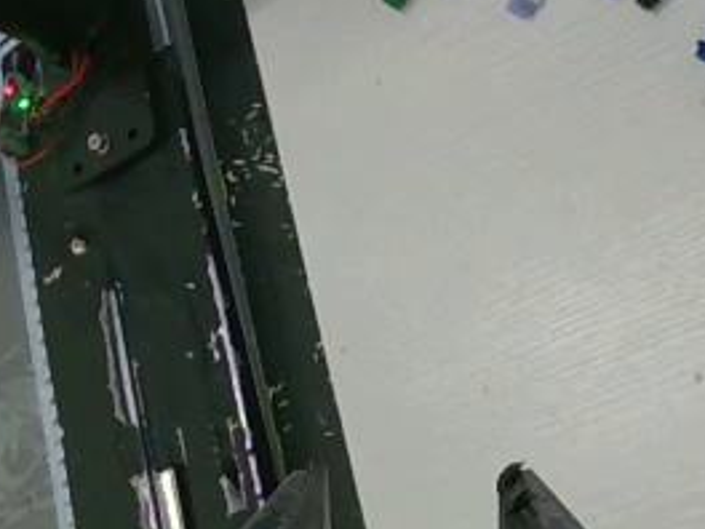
camera proximity the spot at pixel (46, 410) vs the spot at pixel (543, 134) ... the spot at pixel (543, 134)
greater camera distance (the spot at pixel (14, 412), the spot at pixel (353, 455)) ... the spot at pixel (14, 412)
camera range to the spot at pixel (222, 217) ... 514 mm
